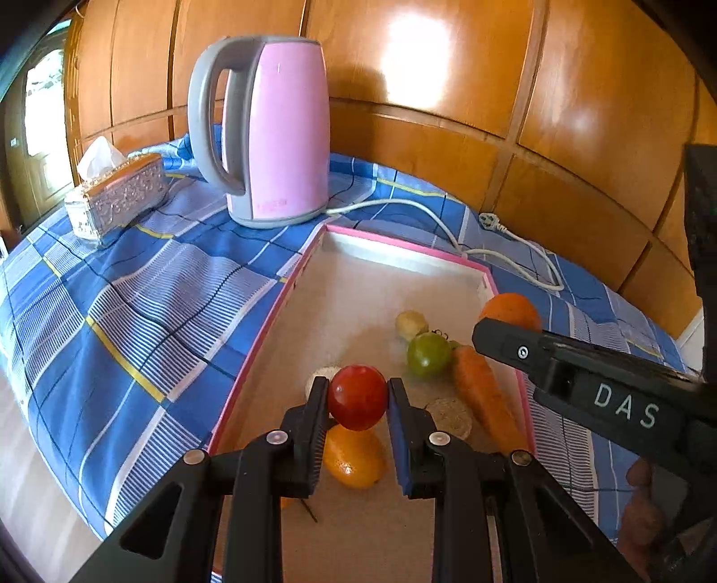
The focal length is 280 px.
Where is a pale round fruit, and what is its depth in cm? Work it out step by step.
Position in the image: (411, 324)
Endpoints: (396, 331), (424, 316)
Apparent size = √((424 - 396)² + (331 - 316)²) = 32 px
Real size ≈ 2.5 cm
Distance = focal length × real size / apparent size = 280 × 2.5 / 32 = 21.9 cm
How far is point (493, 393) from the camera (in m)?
0.162
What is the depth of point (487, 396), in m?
0.161
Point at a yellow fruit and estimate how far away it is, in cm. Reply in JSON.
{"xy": [354, 462], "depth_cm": 12.3}
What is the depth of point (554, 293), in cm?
33.1
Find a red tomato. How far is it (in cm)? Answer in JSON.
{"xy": [357, 397], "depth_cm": 10.4}
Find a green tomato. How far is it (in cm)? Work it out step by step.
Position in the image: (428, 354)
Endpoints: (429, 332), (429, 378)
Apparent size = 378 - 332 = 46 px
Real size ≈ 3.3 cm
Distance = focal length × real size / apparent size = 280 × 3.3 / 46 = 20.1 cm
